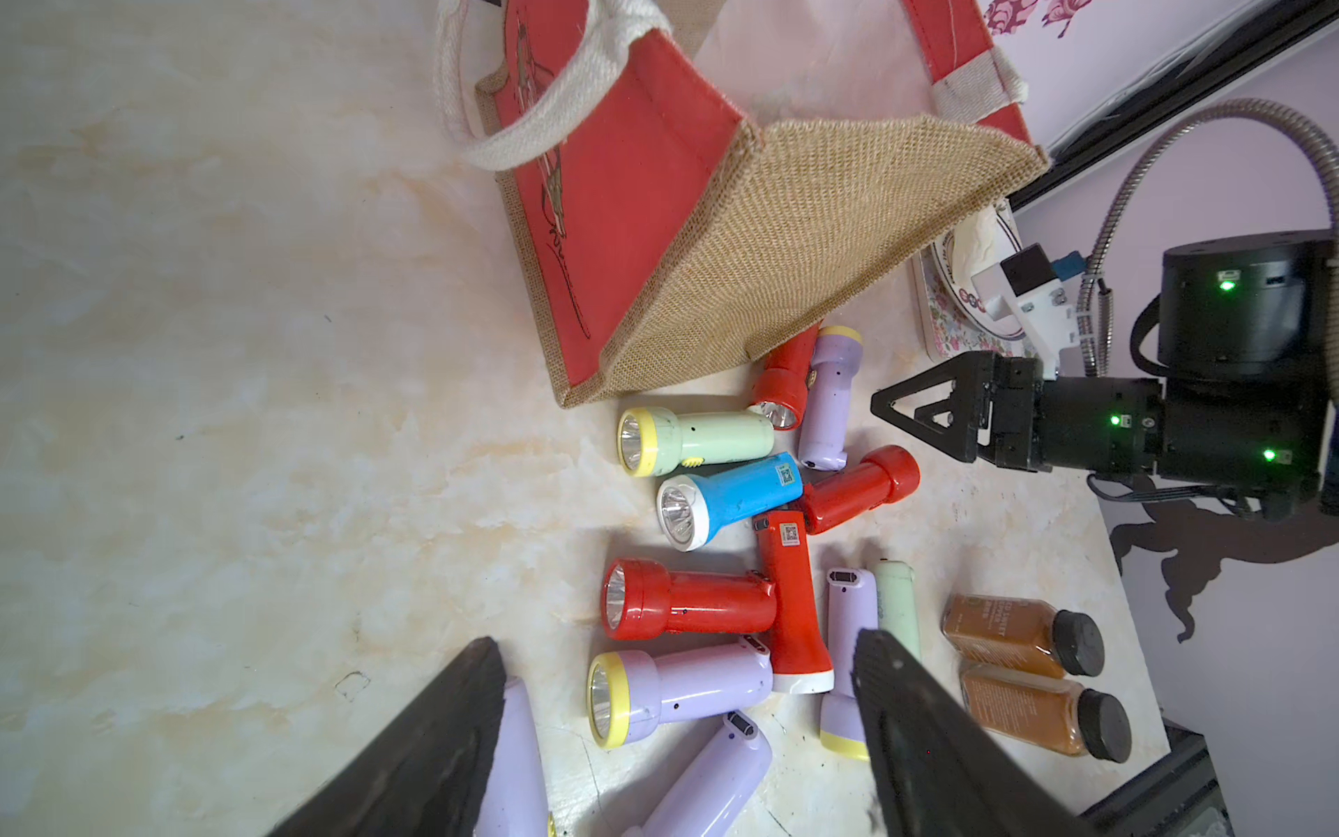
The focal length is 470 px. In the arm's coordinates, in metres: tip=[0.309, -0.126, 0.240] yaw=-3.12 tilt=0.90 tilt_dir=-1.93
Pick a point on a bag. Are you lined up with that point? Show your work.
Bag: at (699, 228)
Where the gripper would land, going straight down: (520, 611)
Offset right in the picture ≈ 0.019 m
Offset up in the picture ≈ 0.123 m
Picture right, in the arm's axes = (cos(yaw), sin(yaw)) = (cos(-3.12), sin(-3.12)) = (-1.000, -0.022)
Picture up, in the arm's axes = (-sin(yaw), cos(yaw)) = (0.022, -1.000)
Move = offset right · picture right + offset up · picture up = 0.019 · (-1.000, -0.022) + 0.123 · (0.022, -1.000) = (-0.016, -0.123) m
Goal = tip + move = (0.309, -0.126) + (-0.016, -0.123) = (0.293, -0.249) m
Distance to move = √((-0.016)² + (-0.123)²) = 0.124 m
Lined up (within 0.02 m)? 0.124 ≥ 0.02, so no
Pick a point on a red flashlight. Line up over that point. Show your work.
Red flashlight: at (881, 480)
Where the gripper would land, going straight down: (520, 611)
Offset right in the picture ≈ 0.287 m
Offset up in the picture ≈ 0.093 m
Picture right, in the arm's axes = (cos(yaw), sin(yaw)) = (cos(-3.12), sin(-3.12)) = (-1.000, -0.022)
Picture up, in the arm's axes = (-sin(yaw), cos(yaw)) = (0.022, -1.000)
Move = offset right · picture right + offset up · picture up = 0.287 · (-1.000, -0.022) + 0.093 · (0.022, -1.000) = (-0.285, -0.099) m
Goal = tip + move = (0.309, -0.126) + (-0.285, -0.099) = (0.024, -0.225) m
Distance to move = √((-0.285)² + (-0.099)²) = 0.302 m
Already lined up (within 0.02 m)? 0.302 ≥ 0.02, so no
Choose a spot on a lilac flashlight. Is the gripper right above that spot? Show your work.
Lilac flashlight: at (839, 350)
Where the gripper would land, going straight down: (520, 611)
Offset right in the picture ≈ 0.249 m
Offset up in the picture ≈ 0.199 m
Picture right, in the arm's axes = (cos(yaw), sin(yaw)) = (cos(-3.12), sin(-3.12)) = (-1.000, -0.022)
Picture up, in the arm's axes = (-sin(yaw), cos(yaw)) = (0.022, -1.000)
Move = offset right · picture right + offset up · picture up = 0.249 · (-1.000, -0.022) + 0.199 · (0.022, -1.000) = (-0.245, -0.204) m
Goal = tip + move = (0.309, -0.126) + (-0.245, -0.204) = (0.064, -0.330) m
Distance to move = √((-0.245)² + (-0.204)²) = 0.319 m
Lined up (within 0.02 m)? 0.319 ≥ 0.02, so no
